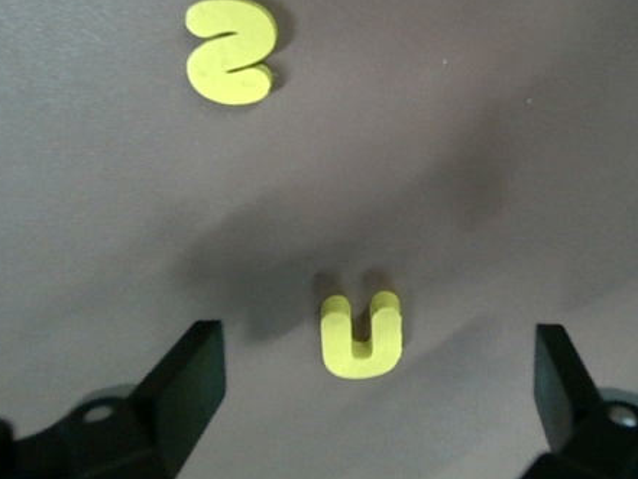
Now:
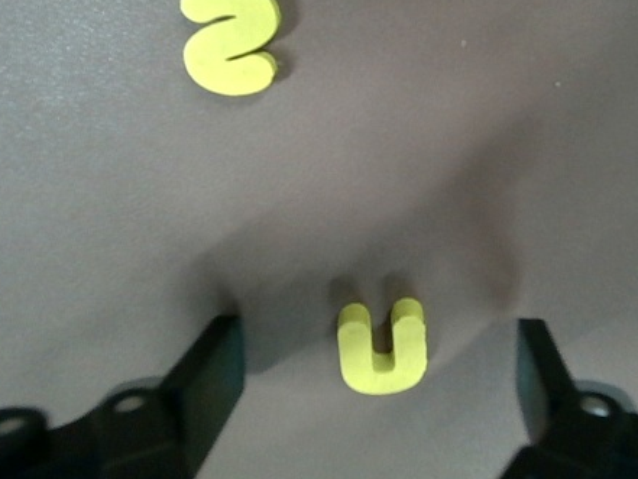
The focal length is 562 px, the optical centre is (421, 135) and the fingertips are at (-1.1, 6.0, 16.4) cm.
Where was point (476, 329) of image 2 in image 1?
[448, 318]
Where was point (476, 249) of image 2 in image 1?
[451, 246]
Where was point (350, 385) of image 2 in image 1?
[331, 370]
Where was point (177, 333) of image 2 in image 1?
[168, 320]
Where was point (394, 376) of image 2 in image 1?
[371, 363]
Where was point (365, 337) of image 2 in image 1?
[345, 326]
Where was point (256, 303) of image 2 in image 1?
[244, 293]
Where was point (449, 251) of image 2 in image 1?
[426, 248]
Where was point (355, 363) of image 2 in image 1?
[335, 350]
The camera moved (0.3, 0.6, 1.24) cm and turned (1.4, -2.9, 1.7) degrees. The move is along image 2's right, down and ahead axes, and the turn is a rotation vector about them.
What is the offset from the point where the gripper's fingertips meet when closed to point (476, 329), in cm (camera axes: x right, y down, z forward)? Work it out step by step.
In image 1: (448, 318)
Lens distortion: small
Corrected for the turn = (448, 318) rotated by (-1.4, 2.9, -1.7) degrees = (483, 333)
Shift in x = 483 - 476 = 7 px, too small to triangulate
Depth by eye: about 15.6 cm
Right of the camera = (x - centre x) * depth / focal length = (476 - 421) * 15.6 / 562 = 1.5 cm
Down from the camera = (y - centre y) * depth / focal length = (329 - 135) * 15.6 / 562 = 5.4 cm
Offset = (right, down, depth) - fingertips = (1.5, 5.4, 15.6) - (-1.1, 6.0, 16.4) = (2.6, -0.6, -0.8) cm
If I closed now, would that point be between the fingertips? maybe
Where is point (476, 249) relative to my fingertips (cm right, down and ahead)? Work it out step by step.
In image 1: (451, 246)
Lens distortion: small, but the point shifts too little to triangulate reliably
Depth by eye: about 14.9 cm
Right of the camera = (x - centre x) * depth / focal length = (476 - 421) * 14.9 / 562 = 1.5 cm
Down from the camera = (y - centre y) * depth / focal length = (249 - 135) * 14.9 / 562 = 3.0 cm
Offset = (right, down, depth) - fingertips = (1.5, 3.0, 14.9) - (-1.1, 6.0, 16.4) = (2.6, -3.0, -1.5) cm
If I closed now, would that point be between the fingertips? no
